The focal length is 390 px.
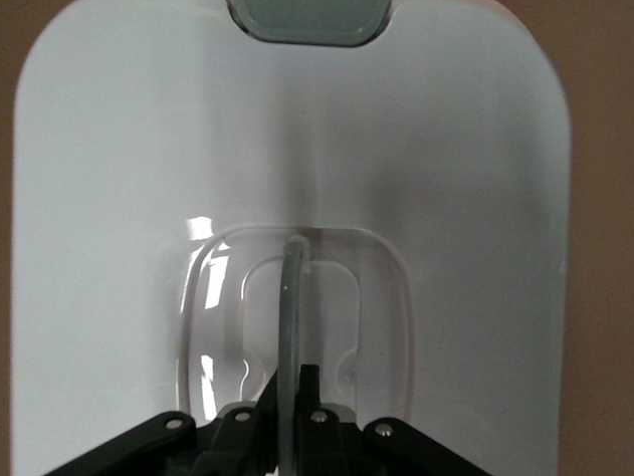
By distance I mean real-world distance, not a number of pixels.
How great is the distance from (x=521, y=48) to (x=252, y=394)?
25.8 centimetres

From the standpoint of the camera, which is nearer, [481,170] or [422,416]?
[422,416]

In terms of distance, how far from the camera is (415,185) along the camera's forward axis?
248mm

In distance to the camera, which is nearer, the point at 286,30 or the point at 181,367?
the point at 181,367

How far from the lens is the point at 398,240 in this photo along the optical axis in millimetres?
248

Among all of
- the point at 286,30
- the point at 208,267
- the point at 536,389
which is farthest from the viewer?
the point at 536,389

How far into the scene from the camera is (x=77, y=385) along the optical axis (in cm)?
25.2

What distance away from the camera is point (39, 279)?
0.25 meters

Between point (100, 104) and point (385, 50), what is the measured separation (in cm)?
18.0

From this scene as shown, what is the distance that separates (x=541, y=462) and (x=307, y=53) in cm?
30.9

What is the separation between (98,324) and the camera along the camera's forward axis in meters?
0.25

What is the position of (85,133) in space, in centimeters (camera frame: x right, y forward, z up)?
(-14.5, 24.3, 6.6)

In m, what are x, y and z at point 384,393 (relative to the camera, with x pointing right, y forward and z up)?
(0.029, 0.168, -0.068)

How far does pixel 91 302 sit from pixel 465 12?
299 millimetres

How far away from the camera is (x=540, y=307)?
0.838ft

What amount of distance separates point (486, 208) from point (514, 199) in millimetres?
20

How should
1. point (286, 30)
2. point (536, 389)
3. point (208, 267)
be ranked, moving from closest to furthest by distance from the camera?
point (208, 267)
point (286, 30)
point (536, 389)

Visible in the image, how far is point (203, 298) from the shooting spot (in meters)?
0.17

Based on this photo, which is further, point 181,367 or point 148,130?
point 148,130

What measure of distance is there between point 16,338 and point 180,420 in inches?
8.25

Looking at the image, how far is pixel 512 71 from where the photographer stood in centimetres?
24.6

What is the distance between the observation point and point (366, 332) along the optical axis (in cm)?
16.9

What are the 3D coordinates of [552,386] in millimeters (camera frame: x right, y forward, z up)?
(158, 258, -100)
